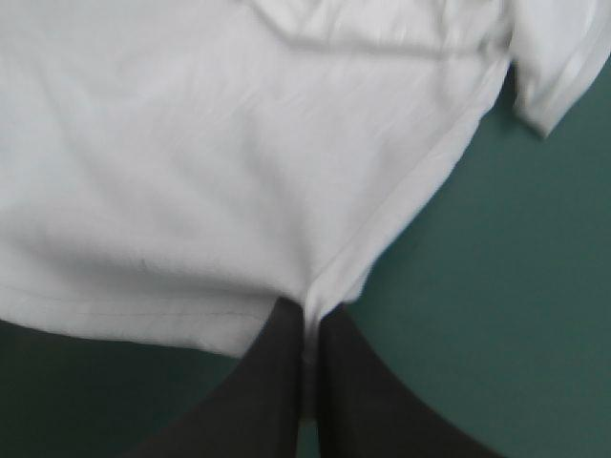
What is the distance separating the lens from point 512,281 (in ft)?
1.018

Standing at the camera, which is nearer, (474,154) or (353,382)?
(353,382)

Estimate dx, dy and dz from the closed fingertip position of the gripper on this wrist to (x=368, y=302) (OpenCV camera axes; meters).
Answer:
(0.041, 0.031, 0.190)

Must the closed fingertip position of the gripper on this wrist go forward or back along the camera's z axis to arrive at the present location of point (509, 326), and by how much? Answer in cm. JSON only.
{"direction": "forward", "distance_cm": 18.0}

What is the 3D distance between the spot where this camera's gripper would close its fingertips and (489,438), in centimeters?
22.6

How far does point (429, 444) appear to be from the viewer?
6.2 centimetres

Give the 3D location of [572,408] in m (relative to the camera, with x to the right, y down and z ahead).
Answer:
(0.163, 0.123, 0.289)

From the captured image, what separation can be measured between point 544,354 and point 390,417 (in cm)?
27.5

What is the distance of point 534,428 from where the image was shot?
28.8cm

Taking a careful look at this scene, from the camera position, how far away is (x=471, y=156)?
33.7 cm

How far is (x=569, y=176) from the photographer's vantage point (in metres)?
0.328

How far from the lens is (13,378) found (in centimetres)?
30.5

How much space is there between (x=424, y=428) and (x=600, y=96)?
14.04 inches

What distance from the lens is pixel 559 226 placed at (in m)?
0.319

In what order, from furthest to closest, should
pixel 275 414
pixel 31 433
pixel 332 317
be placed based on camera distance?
pixel 31 433
pixel 332 317
pixel 275 414

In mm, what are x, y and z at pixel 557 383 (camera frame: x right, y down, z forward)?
(156, 109, 294)

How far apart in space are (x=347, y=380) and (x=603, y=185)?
31.7cm

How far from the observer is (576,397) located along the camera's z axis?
0.954 ft

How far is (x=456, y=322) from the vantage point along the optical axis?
0.305 m

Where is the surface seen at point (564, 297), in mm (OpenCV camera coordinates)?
(167, 58, 306)

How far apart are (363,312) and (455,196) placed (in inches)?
4.07

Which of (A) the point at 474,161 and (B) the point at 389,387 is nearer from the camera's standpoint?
(B) the point at 389,387

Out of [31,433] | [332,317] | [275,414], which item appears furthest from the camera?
[31,433]

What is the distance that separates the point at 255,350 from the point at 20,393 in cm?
28.9

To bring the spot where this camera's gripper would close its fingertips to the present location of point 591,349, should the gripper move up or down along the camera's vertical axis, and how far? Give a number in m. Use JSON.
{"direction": "down", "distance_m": 0.057}

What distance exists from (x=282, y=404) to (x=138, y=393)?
260 millimetres

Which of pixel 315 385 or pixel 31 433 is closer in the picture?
pixel 315 385
